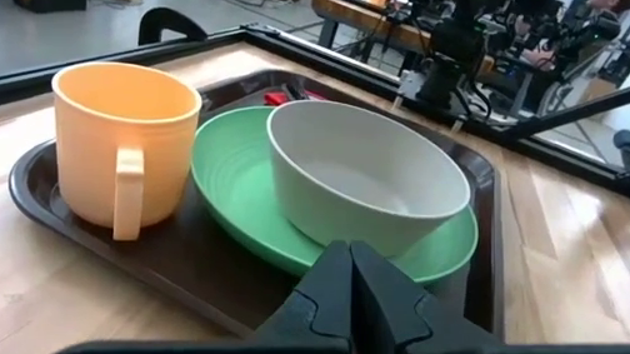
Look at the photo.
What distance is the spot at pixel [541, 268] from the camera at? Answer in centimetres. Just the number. 41.3
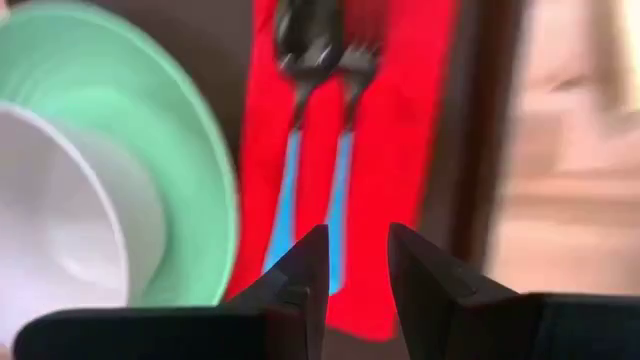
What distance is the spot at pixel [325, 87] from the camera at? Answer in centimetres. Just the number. 20.5
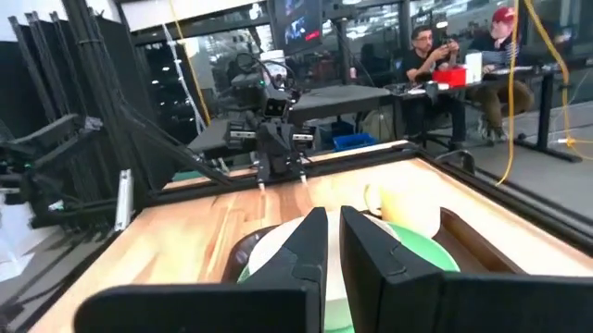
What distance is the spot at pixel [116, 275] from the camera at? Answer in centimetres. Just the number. 49.5
